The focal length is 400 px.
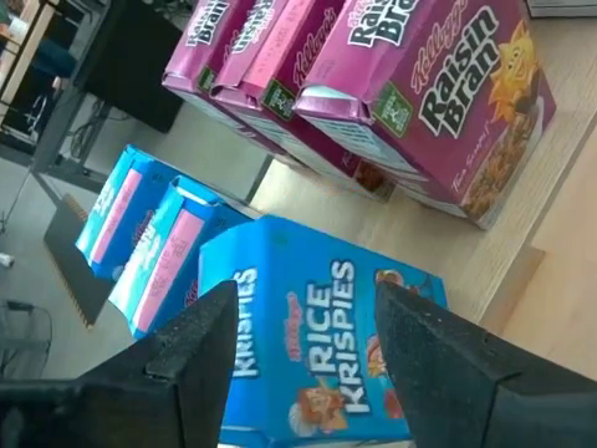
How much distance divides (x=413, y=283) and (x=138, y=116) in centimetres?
250.0

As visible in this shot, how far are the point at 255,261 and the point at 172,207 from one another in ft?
0.221

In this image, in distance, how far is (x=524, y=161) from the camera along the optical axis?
0.213m

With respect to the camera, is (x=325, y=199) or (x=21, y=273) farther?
(x=21, y=273)

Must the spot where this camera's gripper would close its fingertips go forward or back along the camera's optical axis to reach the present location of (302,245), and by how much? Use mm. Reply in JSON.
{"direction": "forward", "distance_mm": 28}

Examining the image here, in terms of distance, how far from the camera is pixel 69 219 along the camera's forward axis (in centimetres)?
312.6

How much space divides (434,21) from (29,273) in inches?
157.70

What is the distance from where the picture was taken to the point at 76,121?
2.755 m

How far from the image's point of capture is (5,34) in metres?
2.116

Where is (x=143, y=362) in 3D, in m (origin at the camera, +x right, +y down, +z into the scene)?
(-0.024, 0.022, 0.061)

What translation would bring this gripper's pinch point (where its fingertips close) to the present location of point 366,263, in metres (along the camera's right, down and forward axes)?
(0.024, -0.005, 0.051)

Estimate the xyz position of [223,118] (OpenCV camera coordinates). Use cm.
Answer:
(-4.6, -6.4, 24.4)

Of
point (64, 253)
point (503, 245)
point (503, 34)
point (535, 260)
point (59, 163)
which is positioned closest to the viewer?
point (503, 34)

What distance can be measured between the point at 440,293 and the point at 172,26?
251.7 cm

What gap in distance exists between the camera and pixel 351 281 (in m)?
0.151

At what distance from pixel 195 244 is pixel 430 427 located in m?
0.117

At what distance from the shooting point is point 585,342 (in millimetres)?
300

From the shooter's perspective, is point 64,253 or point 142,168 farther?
point 64,253

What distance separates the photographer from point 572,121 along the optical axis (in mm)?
212

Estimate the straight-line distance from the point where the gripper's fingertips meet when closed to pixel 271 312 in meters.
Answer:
0.017

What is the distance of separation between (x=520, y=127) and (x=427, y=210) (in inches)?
2.63

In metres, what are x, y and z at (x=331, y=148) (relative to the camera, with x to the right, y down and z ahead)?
(0.016, -0.038, 0.208)

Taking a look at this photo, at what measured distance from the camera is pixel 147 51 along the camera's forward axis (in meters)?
2.242

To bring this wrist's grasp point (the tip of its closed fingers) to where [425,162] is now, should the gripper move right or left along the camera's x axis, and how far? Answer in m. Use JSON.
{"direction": "right", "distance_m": 0.046}

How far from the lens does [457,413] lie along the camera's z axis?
0.228ft

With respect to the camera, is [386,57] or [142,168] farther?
[142,168]

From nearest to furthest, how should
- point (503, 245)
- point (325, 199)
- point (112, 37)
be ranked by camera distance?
point (503, 245), point (325, 199), point (112, 37)
